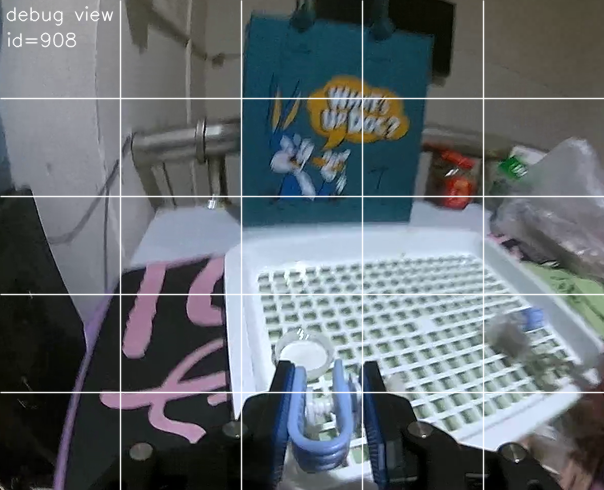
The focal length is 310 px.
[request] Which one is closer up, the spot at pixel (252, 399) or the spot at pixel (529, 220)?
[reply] the spot at pixel (252, 399)
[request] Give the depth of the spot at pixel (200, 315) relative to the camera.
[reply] 27.0 centimeters
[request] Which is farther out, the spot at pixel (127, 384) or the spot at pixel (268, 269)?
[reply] the spot at pixel (268, 269)
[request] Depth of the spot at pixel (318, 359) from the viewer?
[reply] 21.4 centimeters
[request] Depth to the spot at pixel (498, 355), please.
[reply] 21.3 centimeters
